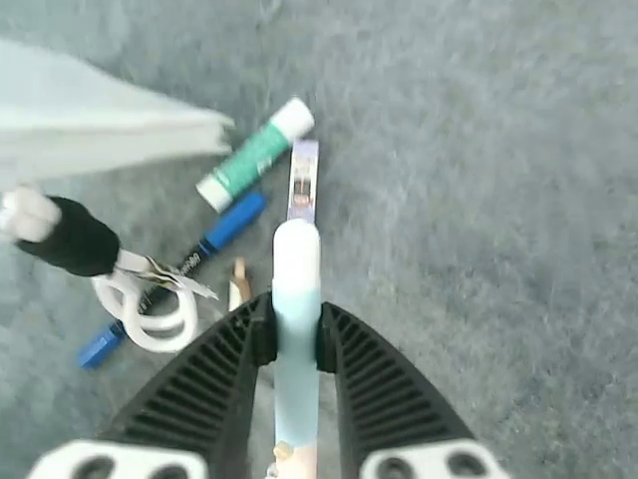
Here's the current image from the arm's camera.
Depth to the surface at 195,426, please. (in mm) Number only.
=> 84
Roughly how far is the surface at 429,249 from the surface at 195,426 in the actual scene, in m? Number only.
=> 0.209
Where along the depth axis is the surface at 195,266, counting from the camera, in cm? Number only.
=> 26.4
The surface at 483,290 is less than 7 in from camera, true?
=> No
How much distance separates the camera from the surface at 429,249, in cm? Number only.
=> 27.2
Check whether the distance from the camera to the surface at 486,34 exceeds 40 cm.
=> No
